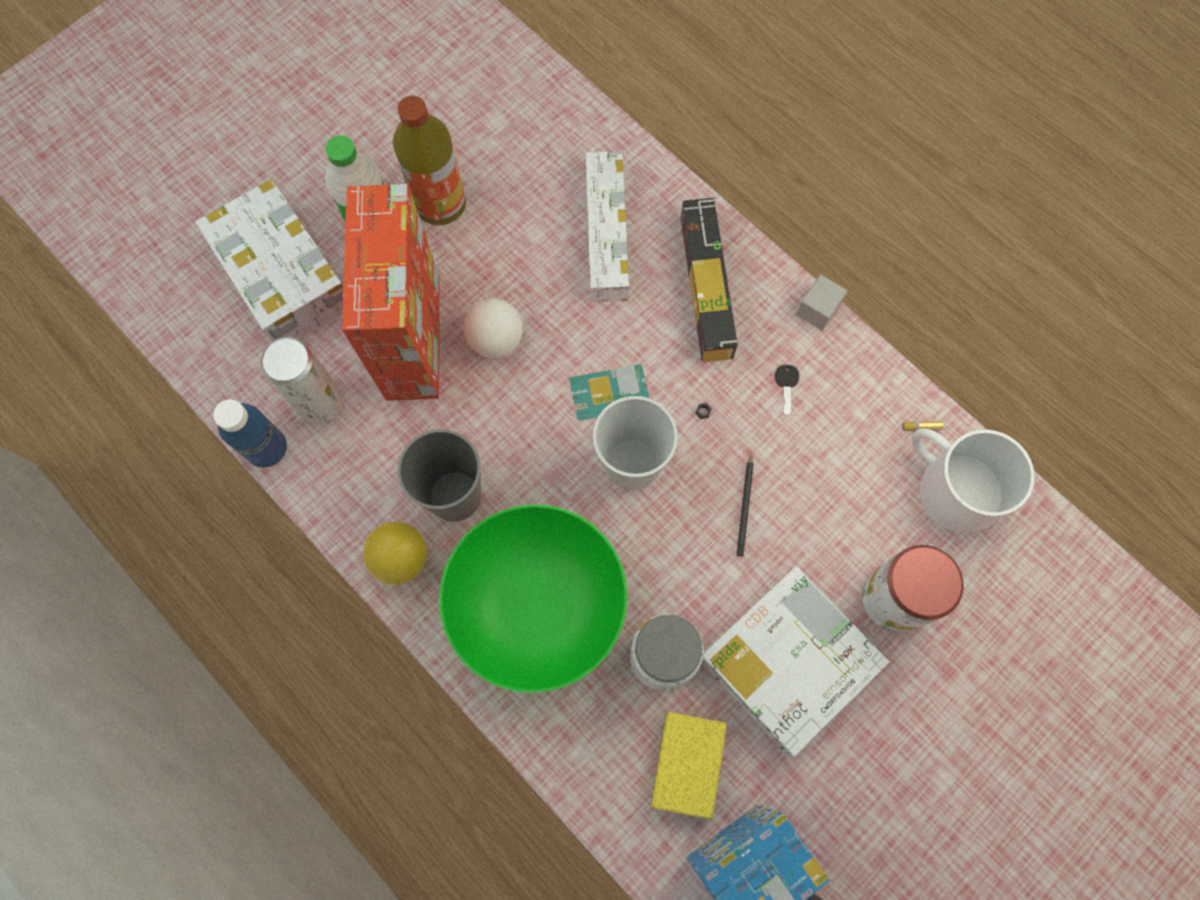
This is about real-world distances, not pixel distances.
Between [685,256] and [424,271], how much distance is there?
316 mm

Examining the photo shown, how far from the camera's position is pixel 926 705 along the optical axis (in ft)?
3.436

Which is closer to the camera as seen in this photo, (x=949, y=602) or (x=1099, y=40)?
(x=949, y=602)

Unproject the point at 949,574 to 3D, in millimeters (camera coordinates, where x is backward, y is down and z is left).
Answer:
(-976, 121, -339)

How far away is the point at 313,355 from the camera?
1.033 m

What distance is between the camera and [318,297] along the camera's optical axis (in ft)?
3.683

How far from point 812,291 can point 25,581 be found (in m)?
1.119

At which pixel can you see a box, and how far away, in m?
[758, 860], 0.855 m

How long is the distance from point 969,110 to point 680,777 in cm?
170.1

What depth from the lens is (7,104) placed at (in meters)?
1.269

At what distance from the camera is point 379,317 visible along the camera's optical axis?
37.84 inches

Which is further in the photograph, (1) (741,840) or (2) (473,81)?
(2) (473,81)

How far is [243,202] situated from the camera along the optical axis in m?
1.156

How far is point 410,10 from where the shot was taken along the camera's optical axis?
4.287 ft

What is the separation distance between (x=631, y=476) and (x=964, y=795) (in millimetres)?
468

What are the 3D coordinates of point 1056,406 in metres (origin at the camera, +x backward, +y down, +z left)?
(-1.947, -0.084, -0.883)

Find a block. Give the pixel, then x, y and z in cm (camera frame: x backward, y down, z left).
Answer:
(821,302), at (-113.9, -16.7, -25.1)

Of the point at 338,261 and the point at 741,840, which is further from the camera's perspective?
the point at 338,261

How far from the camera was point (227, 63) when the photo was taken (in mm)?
1285
